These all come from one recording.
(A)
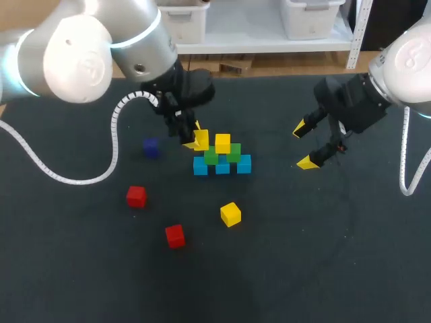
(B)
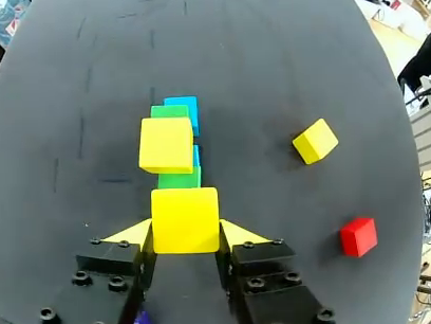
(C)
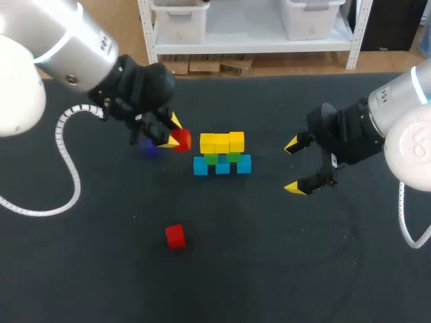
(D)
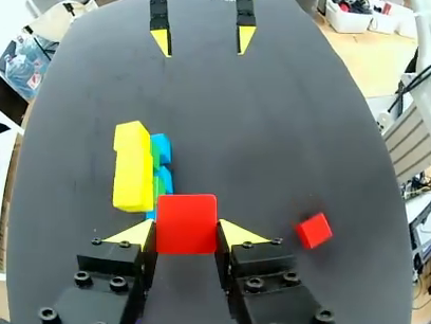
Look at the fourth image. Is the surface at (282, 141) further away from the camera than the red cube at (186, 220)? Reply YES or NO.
YES.
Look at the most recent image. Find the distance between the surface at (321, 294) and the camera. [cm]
21.9 cm.
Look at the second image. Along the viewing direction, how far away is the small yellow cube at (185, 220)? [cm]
10.9 cm.
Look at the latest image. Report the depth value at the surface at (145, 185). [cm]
20.9 cm.
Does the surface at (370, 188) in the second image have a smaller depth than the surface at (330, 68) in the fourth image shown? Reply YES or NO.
YES.
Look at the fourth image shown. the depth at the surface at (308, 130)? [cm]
30.2 cm.
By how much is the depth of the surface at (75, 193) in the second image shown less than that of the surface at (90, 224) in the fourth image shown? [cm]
7.6 cm.
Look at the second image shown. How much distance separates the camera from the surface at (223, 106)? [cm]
23.0 cm.
